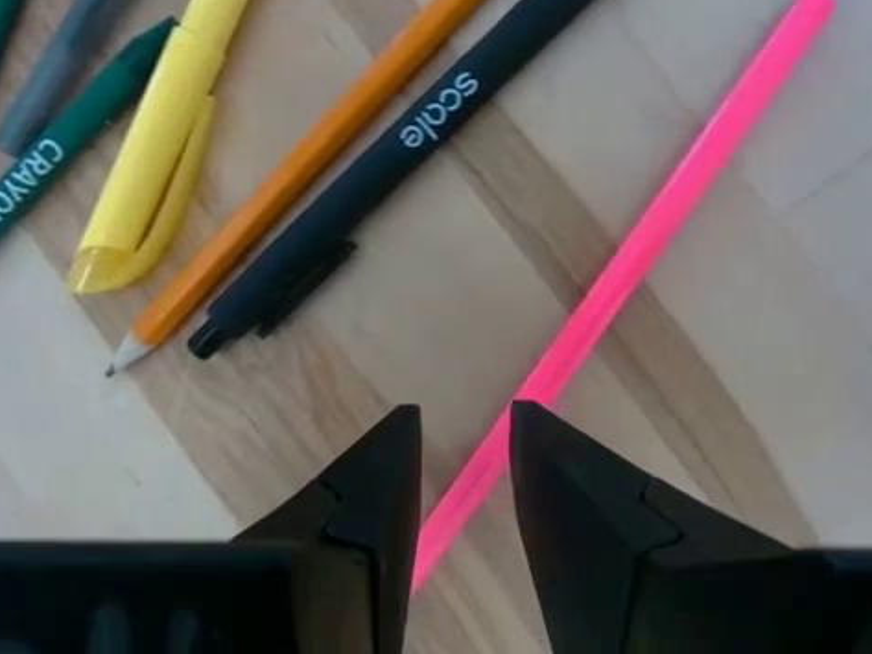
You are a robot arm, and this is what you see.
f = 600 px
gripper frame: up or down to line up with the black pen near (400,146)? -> For pointing at the black pen near (400,146), the required vertical shift in gripper coordinates is up.
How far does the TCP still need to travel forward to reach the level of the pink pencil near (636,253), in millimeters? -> The along-axis distance from the fingertips to the pink pencil near (636,253) works out to 20 mm.
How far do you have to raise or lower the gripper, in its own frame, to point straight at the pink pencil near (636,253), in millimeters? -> The gripper's vertical error to the pink pencil near (636,253), expressed in its own frame, is 29 mm up.
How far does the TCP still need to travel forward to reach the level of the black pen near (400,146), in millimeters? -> The along-axis distance from the fingertips to the black pen near (400,146) works out to 29 mm.
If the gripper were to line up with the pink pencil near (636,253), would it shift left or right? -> To reach the pink pencil near (636,253), the hand has to go right.
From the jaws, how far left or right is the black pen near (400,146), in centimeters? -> The lateral shift required before the jaws line up with the black pen near (400,146) is 1.3 cm to the left.
